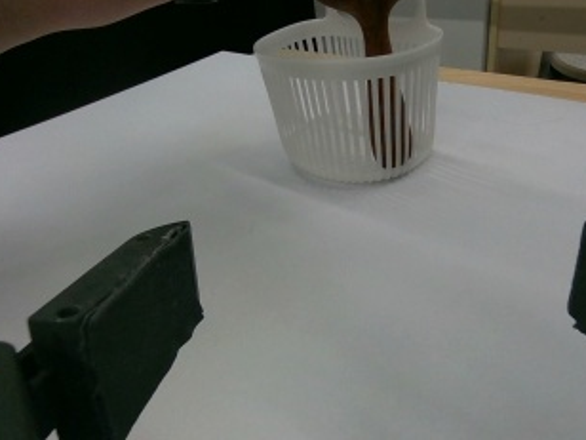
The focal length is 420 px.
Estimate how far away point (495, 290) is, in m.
0.217
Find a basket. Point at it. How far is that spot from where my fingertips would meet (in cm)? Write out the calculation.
Where the fingertips would meet: pixel (378, 235), depth ~ 11.2 cm
Basket: pixel (352, 101), depth ~ 26.3 cm
Forward = object depth - fingertip depth = 26.3 - 11.2 = 15.1 cm
Right of the fingertips ~ -0.4 cm
Down from the fingertips ~ -7.6 cm
Straight-line distance = sqrt(forward**2 + right**2 + down**2) = sqrt(15.1**2 + (-0.4)**2 + (-7.6)**2) = 16.9 cm
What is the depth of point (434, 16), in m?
1.467
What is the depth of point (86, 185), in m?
0.363
